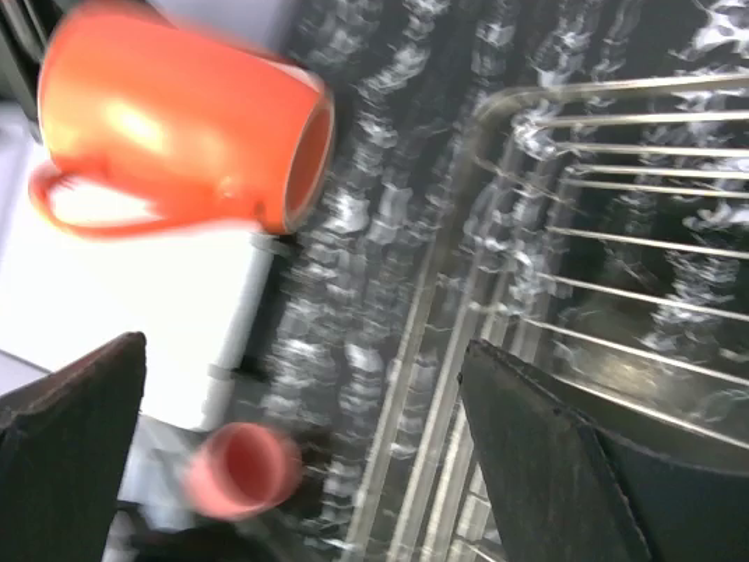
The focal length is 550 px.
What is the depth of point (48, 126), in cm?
21.1
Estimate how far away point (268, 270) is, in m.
0.60
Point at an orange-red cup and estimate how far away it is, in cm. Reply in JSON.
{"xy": [194, 123], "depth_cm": 20.2}
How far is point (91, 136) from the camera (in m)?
0.21
